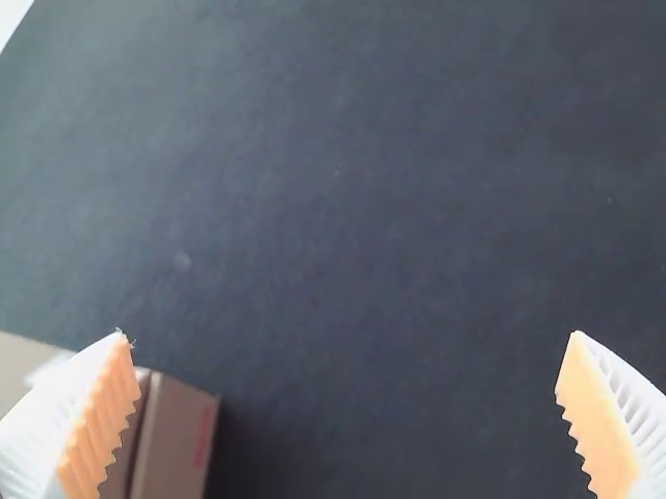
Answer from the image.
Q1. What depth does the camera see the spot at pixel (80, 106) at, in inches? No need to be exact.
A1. about 22 in

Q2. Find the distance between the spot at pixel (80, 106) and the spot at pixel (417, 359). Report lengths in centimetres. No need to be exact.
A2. about 46 cm

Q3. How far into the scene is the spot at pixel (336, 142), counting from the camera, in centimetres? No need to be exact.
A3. about 47 cm

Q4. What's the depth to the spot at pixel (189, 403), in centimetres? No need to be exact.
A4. about 35 cm

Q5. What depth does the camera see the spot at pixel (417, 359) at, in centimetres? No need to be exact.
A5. about 38 cm

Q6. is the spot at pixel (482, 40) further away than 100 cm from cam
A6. no

